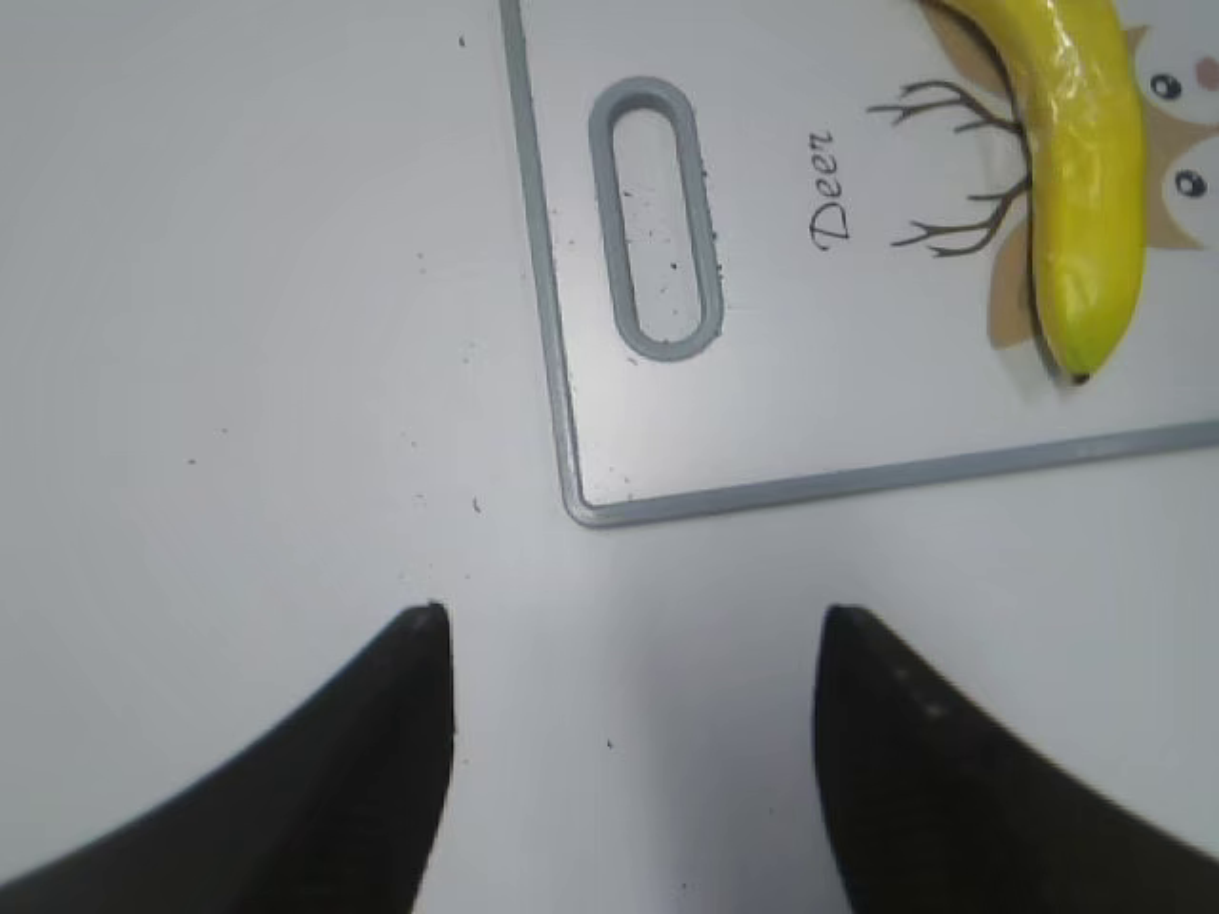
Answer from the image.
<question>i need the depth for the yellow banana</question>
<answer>0.319 m</answer>
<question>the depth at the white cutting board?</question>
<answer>0.345 m</answer>
